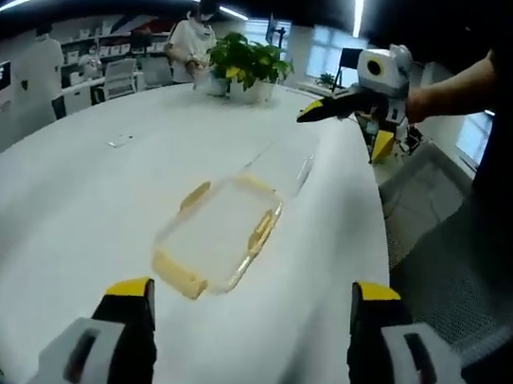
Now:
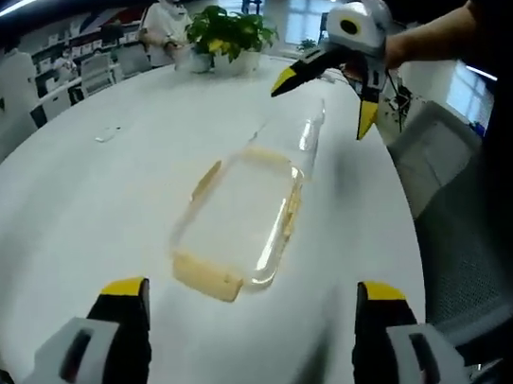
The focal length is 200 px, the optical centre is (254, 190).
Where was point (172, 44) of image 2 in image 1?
[194, 63]
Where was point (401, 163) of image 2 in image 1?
[394, 201]
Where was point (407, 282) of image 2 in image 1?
hidden
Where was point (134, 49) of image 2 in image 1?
[159, 61]
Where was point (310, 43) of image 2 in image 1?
[329, 78]
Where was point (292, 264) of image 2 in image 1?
[254, 278]
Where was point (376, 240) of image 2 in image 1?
[341, 271]
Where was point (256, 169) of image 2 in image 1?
[242, 194]
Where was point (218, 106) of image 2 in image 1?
[223, 132]
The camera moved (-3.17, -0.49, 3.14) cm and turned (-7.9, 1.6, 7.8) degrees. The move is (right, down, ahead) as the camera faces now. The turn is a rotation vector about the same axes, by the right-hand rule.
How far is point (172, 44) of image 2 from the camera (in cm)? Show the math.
Match in image 1: (194, 63)
Lens distortion: too large to triangulate
Estimated depth ≈ 96.3 cm
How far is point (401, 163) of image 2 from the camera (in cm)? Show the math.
Match in image 1: (394, 201)
Lens distortion: too large to triangulate
Estimated depth ≈ 36.0 cm
